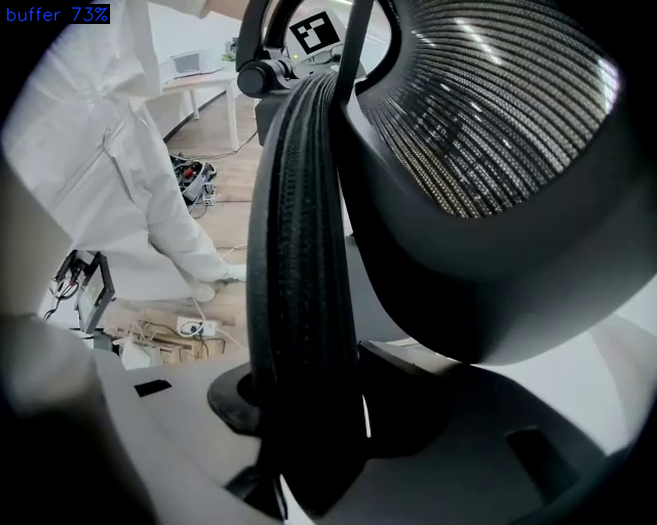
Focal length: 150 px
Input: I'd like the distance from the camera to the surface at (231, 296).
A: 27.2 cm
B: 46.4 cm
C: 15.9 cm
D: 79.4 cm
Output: D: 79.4 cm
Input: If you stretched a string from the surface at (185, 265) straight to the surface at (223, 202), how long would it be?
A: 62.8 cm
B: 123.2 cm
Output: A: 62.8 cm
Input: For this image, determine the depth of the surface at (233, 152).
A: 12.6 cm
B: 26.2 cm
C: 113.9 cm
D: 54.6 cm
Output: C: 113.9 cm
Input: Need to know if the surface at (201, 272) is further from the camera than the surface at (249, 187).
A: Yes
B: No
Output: B: No
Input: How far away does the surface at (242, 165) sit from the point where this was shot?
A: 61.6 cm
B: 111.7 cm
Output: B: 111.7 cm
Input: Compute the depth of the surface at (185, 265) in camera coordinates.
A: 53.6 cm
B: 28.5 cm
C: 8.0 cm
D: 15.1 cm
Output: A: 53.6 cm
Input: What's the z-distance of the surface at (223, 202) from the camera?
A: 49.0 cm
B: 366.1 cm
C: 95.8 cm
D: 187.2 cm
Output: C: 95.8 cm
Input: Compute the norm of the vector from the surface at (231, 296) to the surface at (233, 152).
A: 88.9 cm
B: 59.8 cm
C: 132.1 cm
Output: C: 132.1 cm
